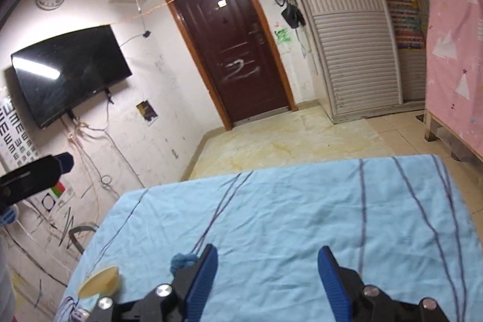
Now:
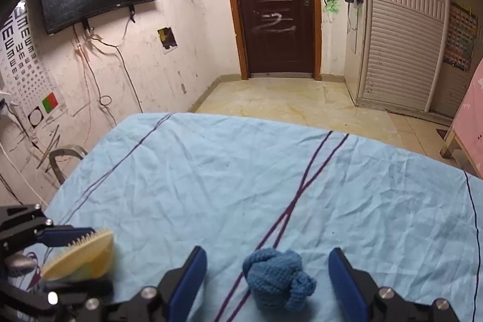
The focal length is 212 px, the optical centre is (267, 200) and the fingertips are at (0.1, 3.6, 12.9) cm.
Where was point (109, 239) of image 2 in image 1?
[115, 269]
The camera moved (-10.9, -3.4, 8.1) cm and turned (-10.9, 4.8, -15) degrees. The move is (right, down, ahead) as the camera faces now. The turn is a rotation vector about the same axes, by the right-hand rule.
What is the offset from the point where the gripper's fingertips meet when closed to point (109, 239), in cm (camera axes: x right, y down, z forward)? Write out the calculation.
Match in image 1: (115, 269)
Lens distortion: large, but it mostly cancels out here
With the camera's turn undone = (115, 269) rotated by (10.9, -4.8, 15) degrees = (83, 185)
Disparity in y = 185 - 239 = -54 px
Pixels from centre = 185 - 200 = -15 px
Depth = (focal length * move down - pixels from centre * move ahead) / disparity = (212 * (-3.4) - (-15) * 8.1) / (-54) = (-720.8 - (-121.5)) / (-54) = -599.3 / (-54) = 11.1 cm
Right of the camera ~ -10.7 cm
Down from the camera ~ 2.6 cm
From the fingertips = (right, down, depth) - fingertips = (-10.7, 2.6, 11.1) - (0.1, 3.6, 12.9) = (-10.8, -1.0, -1.8) cm
Would closing now pinch that exact spot? no
